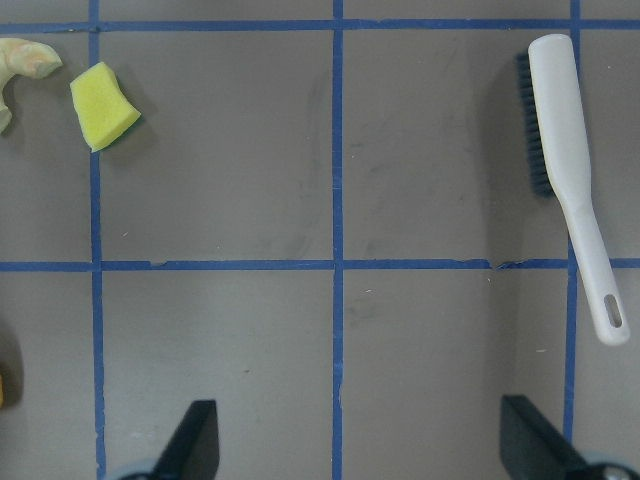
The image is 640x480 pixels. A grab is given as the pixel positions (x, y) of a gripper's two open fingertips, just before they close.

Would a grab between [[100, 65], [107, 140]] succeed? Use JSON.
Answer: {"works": false, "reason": "finger_hits_object"}

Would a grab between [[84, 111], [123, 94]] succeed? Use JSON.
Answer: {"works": false, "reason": "too_narrow"}

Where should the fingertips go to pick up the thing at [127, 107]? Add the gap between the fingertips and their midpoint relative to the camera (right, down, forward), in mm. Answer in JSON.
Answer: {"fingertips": [[78, 129], [134, 92]], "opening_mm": 66, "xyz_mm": [-218, -125, 457]}

